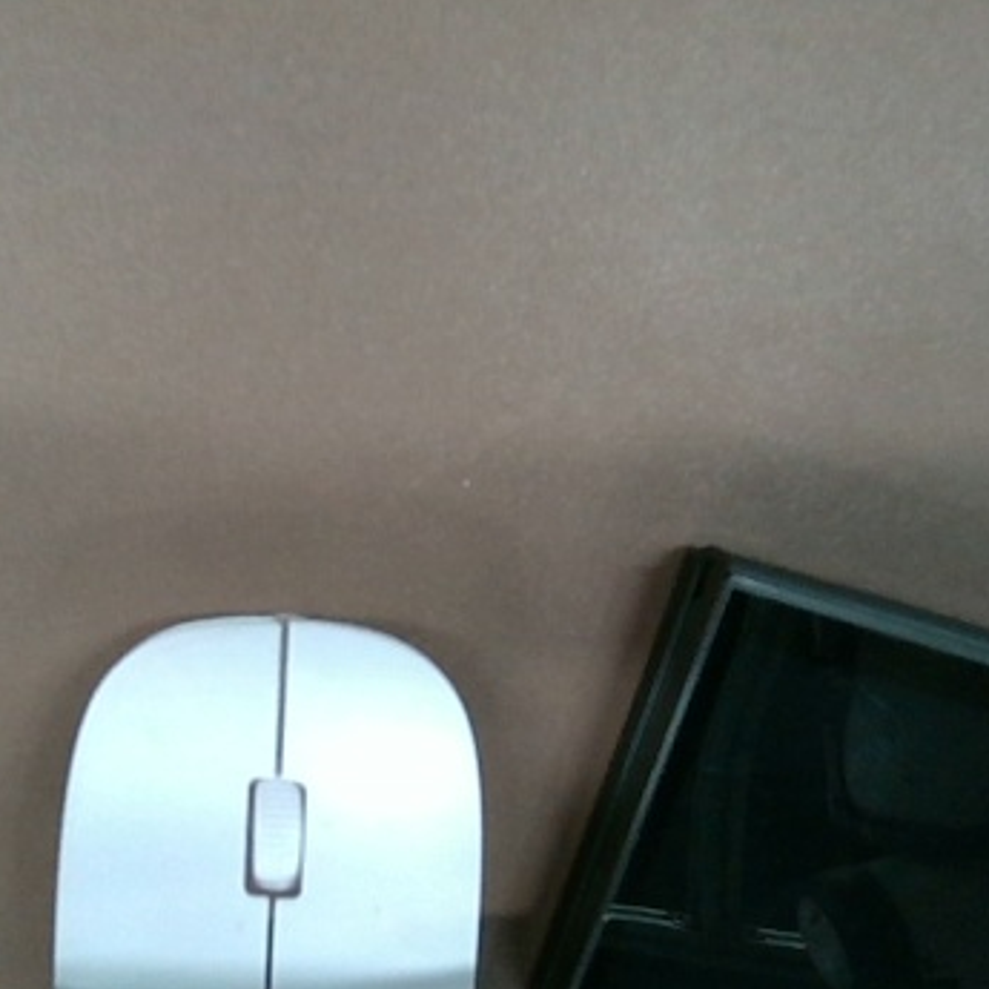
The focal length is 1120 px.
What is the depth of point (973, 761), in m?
0.16
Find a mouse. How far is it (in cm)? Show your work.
Pixel: (270, 827)
Endpoints: (55, 963), (477, 963)
Span in pixels = 477 - 55 = 422 px
Real span ≈ 5.5 cm
Depth = focal length * real span / span in pixels = 1120 * 5.5 / 422 = 14.6 cm
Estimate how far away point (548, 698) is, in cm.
16.4
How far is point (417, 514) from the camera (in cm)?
15.6
